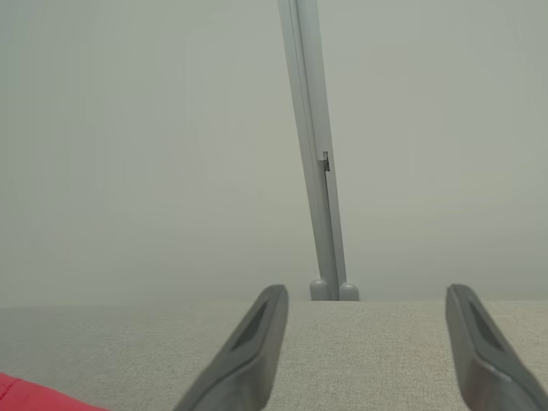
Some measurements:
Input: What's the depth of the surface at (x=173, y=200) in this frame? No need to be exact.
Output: Close to 34 in.
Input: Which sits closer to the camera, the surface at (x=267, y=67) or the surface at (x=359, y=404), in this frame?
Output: Looks like the surface at (x=359, y=404).
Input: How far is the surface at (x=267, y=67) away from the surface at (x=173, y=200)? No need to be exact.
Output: Around 13 in.
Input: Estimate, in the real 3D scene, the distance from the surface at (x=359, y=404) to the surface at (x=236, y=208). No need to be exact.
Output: The distance is about 22 in.
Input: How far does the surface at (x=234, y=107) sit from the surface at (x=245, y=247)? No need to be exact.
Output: About 11 in.
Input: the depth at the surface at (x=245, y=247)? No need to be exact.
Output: It's 33 in away.
